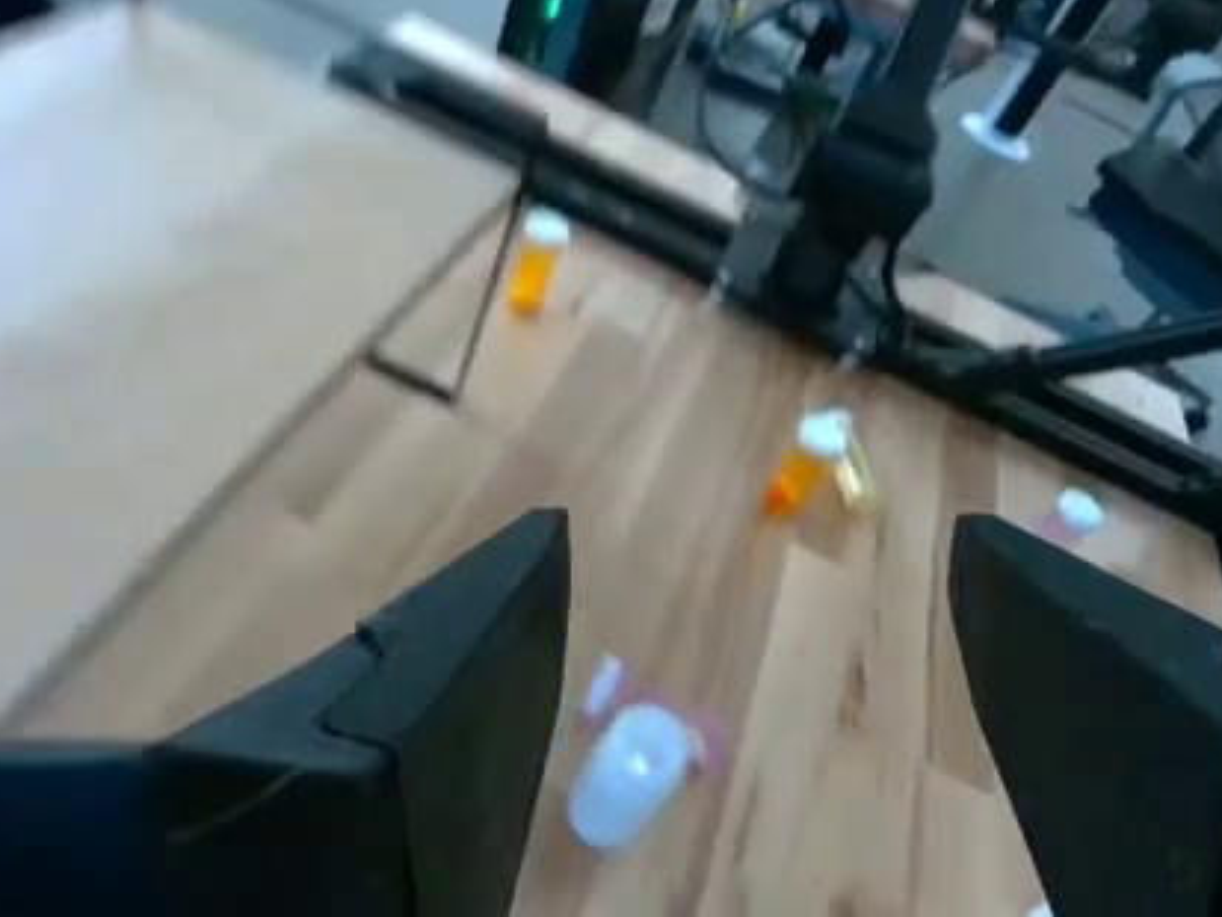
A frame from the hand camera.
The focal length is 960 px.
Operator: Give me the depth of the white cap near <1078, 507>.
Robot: around 22.4 inches
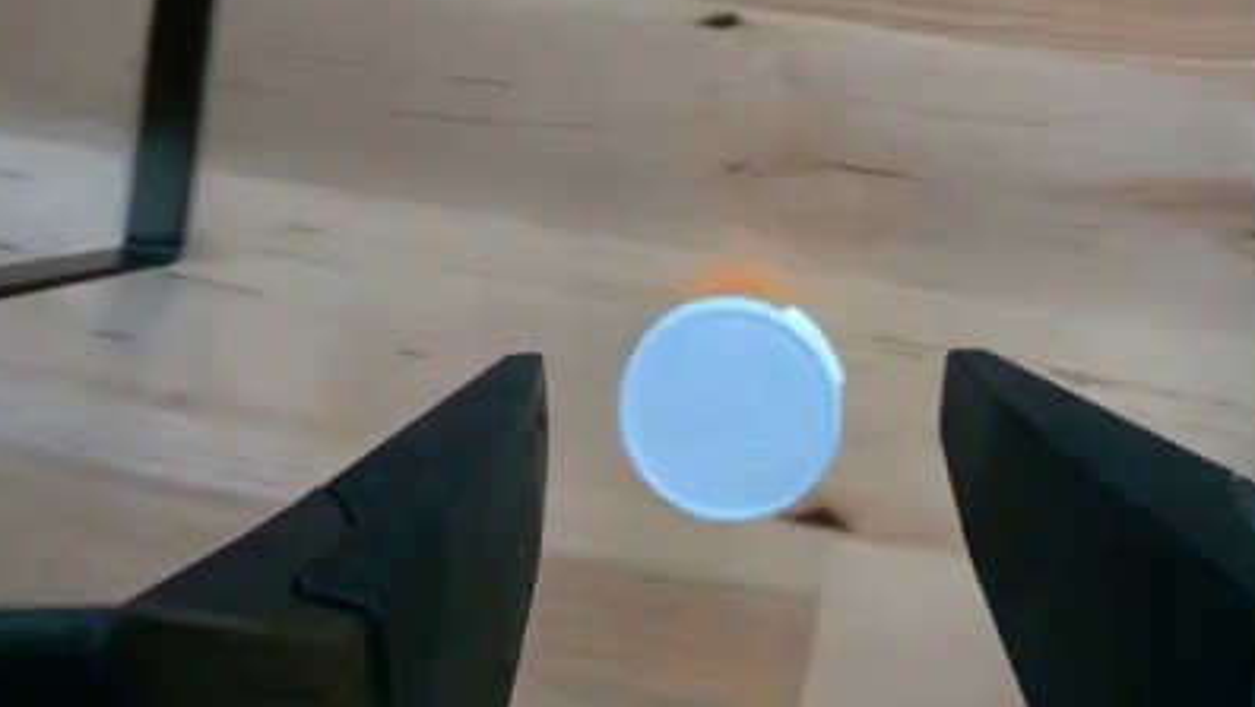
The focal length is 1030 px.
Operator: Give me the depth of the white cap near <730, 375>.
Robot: around 4.9 inches
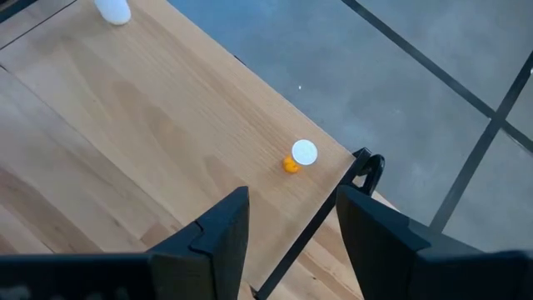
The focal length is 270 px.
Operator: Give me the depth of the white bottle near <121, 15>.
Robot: around 13.0 inches
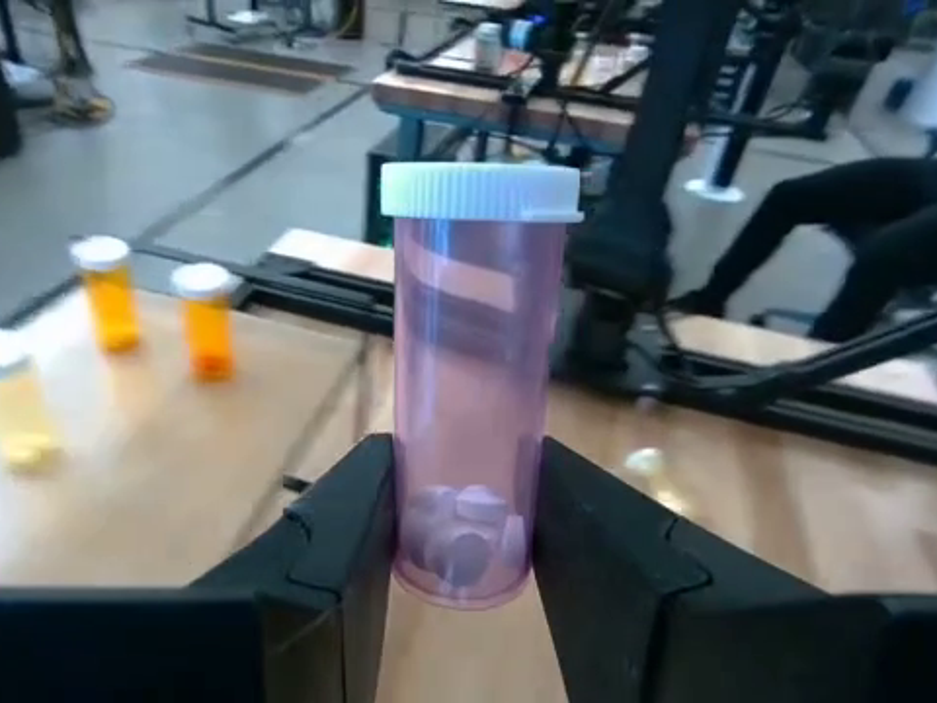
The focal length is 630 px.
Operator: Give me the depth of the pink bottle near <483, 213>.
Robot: around 3.2 inches
